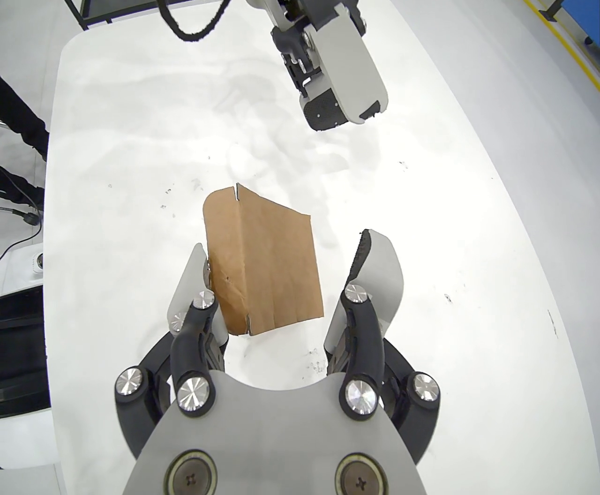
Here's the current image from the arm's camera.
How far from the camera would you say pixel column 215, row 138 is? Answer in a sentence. Pixel column 215, row 138 sits about 29.8 centimetres away.
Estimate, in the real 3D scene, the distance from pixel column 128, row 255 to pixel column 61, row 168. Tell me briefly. Straight line: 15.5 centimetres.
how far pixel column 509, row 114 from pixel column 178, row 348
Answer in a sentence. They're about 175.1 centimetres apart.
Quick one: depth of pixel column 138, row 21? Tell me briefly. Somewhere near 35.7 centimetres.
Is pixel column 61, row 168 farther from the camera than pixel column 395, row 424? yes
